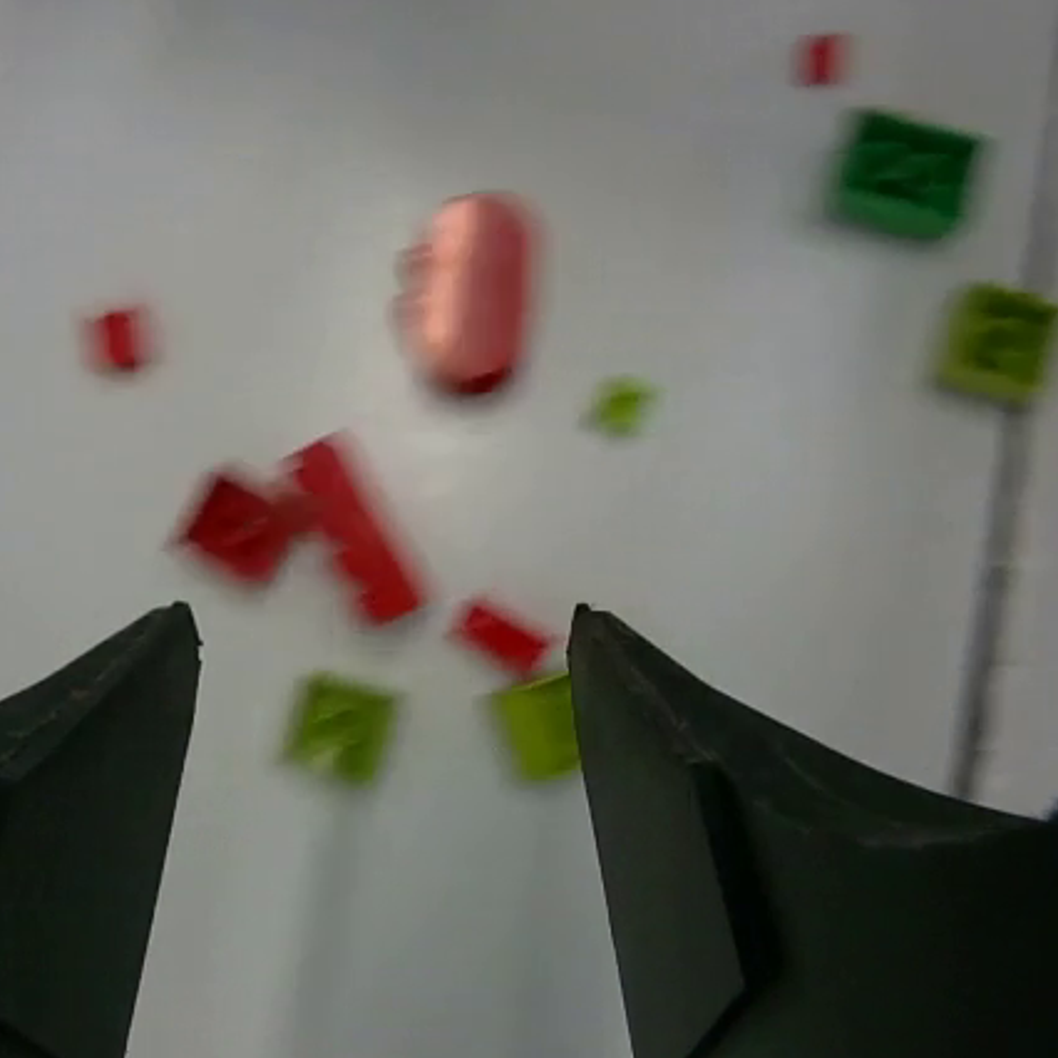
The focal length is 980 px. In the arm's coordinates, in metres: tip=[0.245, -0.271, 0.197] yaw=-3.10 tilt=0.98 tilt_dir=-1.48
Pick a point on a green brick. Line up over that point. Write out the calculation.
Green brick: pixel (905, 175)
Where the gripper would land: (439, 627)
Error right in the picture: about 0.163 m
Error up in the picture: about 0.153 m
Picture right, in the arm's axes = (cos(yaw), sin(yaw)) = (cos(-3.10), sin(-3.10)) = (-0.999, -0.042)
Picture up, in the arm's axes = (-sin(yaw), cos(yaw)) = (0.042, -0.999)
Move = error right * picture right + error up * picture up = 0.163 * (-0.999, -0.042) + 0.153 * (0.042, -0.999) = (-0.156, -0.160) m
New position = tip + move = (0.245, -0.271) + (-0.156, -0.160) = (0.089, -0.431) m
Length of the move = sqrt((-0.156)^2 + (-0.160)^2) = 0.223 m
Lined up already (within 0.02 m)? 0.223 >= 0.02, so no
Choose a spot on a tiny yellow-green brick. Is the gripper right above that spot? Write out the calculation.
Tiny yellow-green brick: pixel (537, 709)
Where the gripper would land: (439, 627)
Error right in the picture: about 0.033 m
Error up in the picture: about -0.026 m
Picture right, in the arm's axes = (cos(yaw), sin(yaw)) = (cos(-3.10), sin(-3.10)) = (-0.999, -0.042)
Picture up, in the arm's axes = (-sin(yaw), cos(yaw)) = (0.042, -0.999)
Move = error right * picture right + error up * picture up = 0.033 * (-0.999, -0.042) + (-0.026) * (0.042, -0.999) = (-0.034, 0.025) m
New position = tip + move = (0.245, -0.271) + (-0.034, 0.025) = (0.211, -0.246) m
Length of the move = sqrt((-0.034)^2 + 0.025^2) = 0.042 m
Lined up (within 0.02 m)? 0.042 >= 0.02, so no
